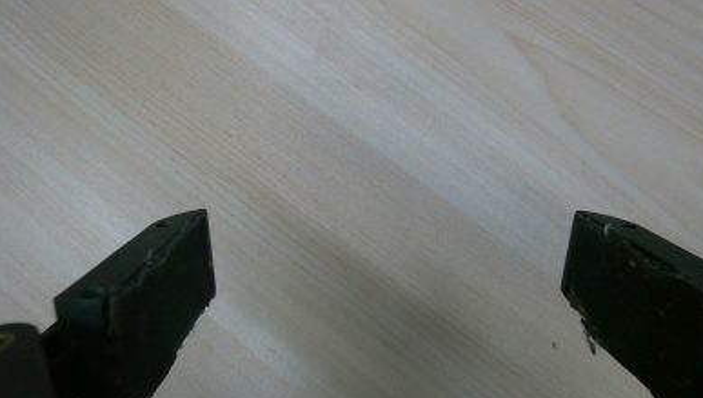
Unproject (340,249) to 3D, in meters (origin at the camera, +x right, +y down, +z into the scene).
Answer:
(-0.004, 0.018, 0.138)

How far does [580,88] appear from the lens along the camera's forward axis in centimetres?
15.0

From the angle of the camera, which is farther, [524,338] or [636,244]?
[524,338]

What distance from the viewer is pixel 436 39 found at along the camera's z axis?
153 mm

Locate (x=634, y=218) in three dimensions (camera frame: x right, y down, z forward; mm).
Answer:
(102, 7, 141)

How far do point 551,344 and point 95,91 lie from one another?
187mm

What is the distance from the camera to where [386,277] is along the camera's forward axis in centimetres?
13.6

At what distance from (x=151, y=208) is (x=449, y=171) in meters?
0.107

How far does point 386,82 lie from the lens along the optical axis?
0.150 metres

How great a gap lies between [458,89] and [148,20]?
4.84 inches

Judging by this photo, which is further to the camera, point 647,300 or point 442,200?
point 442,200

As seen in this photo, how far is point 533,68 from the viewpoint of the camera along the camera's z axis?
15.1 cm

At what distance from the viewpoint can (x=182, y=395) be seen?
0.128m

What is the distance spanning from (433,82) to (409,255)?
66 millimetres

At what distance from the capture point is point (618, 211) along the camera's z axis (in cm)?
14.1

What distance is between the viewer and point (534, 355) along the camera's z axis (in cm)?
13.2

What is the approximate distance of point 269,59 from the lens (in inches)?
5.94

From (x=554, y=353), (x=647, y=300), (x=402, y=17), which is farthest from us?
(x=402, y=17)

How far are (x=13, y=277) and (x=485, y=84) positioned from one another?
182 mm

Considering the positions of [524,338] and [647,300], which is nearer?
[647,300]

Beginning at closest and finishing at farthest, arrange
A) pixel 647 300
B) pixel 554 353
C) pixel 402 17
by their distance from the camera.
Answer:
1. pixel 647 300
2. pixel 554 353
3. pixel 402 17

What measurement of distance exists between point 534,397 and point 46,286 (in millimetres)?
169

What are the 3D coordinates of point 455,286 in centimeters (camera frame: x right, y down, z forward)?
(3.6, 3.0, 13.6)
